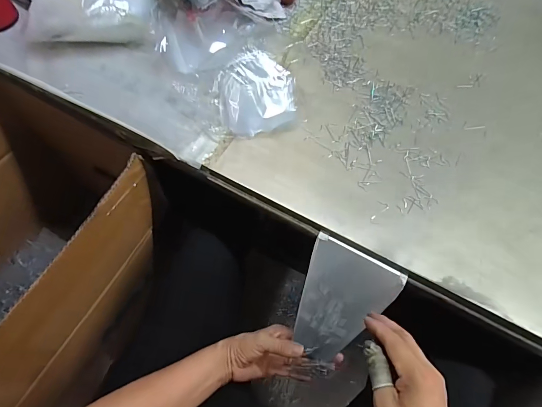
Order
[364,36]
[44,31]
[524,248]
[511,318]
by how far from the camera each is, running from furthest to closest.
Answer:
1. [364,36]
2. [44,31]
3. [524,248]
4. [511,318]

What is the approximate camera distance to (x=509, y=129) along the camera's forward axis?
1.644 ft

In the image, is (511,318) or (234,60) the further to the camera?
(234,60)

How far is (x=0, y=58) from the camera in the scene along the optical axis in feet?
1.683

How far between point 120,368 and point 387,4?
0.767 m

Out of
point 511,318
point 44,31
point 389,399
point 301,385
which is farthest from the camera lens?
point 301,385

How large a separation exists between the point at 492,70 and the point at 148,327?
695mm

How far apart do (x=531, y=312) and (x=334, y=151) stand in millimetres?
306

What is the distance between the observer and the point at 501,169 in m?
0.468

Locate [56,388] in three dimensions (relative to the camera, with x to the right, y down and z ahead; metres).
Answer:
(-0.339, 0.291, 0.519)

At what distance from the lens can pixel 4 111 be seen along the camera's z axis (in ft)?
1.953

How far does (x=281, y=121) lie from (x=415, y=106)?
0.212 metres

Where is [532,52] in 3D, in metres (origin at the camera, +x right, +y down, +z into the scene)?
(0.469, -0.271, 0.589)

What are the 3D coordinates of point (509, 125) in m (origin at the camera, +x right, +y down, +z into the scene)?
(0.365, -0.119, 0.504)

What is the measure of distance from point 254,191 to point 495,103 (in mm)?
414

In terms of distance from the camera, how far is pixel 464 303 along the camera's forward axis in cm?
38.8

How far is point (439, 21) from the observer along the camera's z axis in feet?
1.986

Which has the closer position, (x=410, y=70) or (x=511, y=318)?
(x=511, y=318)

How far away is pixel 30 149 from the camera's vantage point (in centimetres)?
68.2

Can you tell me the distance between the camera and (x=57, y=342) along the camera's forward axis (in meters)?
0.470

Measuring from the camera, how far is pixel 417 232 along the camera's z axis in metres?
0.418

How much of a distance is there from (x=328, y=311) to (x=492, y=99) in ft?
1.391

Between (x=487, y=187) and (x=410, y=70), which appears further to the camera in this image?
(x=410, y=70)
